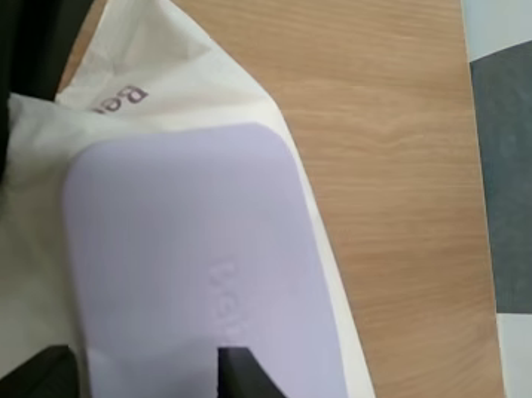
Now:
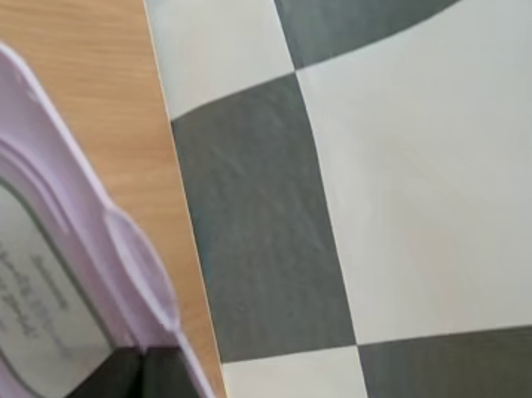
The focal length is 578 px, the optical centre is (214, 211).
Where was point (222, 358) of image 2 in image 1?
[498, 308]
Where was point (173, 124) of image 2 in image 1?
[472, 65]
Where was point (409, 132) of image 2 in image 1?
out of view
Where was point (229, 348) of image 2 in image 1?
[509, 298]
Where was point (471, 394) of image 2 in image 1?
out of view
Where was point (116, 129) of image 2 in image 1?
[423, 68]
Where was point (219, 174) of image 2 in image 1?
[520, 120]
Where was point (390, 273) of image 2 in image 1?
out of view
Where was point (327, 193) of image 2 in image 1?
out of view
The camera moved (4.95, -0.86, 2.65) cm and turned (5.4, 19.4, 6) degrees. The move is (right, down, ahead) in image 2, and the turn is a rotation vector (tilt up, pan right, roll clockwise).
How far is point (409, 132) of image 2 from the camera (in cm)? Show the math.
In image 1: out of view, so can't triangulate
Depth ≈ 28.4 cm
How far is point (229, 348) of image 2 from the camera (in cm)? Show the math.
In image 1: (509, 298)
Lens distortion: small
Corrected for the turn = (509, 298) rotated by (-5.4, -19.4, -6) degrees = (304, 324)
Disparity in x = 304 - 229 = 75 px
Pixels from centre = 304 - 214 = 90 px
Depth = (focal length × move right - pixels from centre × move ahead) / disparity = (578 × 4.95 - 90 × 2.65) / 75 = (2861.1 - 238.5) / 75 = 2622.6 / 75 = 35.0 cm
